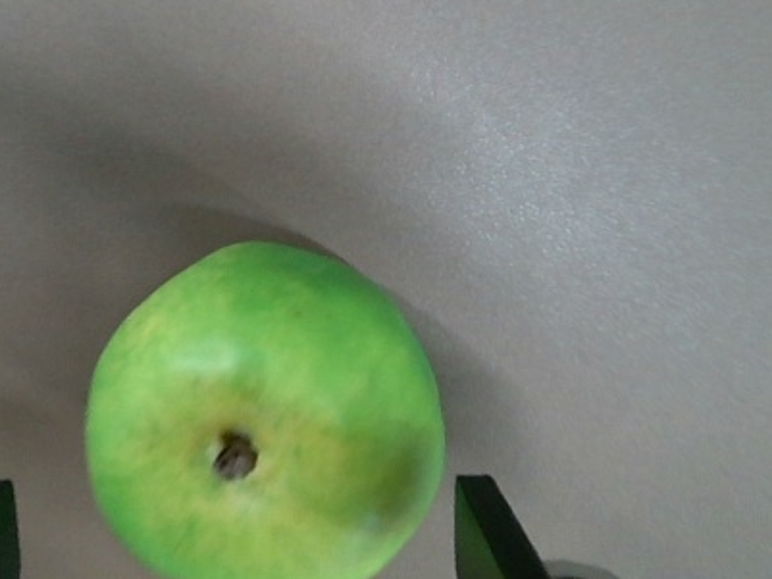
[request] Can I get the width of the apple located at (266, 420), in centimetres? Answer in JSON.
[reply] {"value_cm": 7.6}
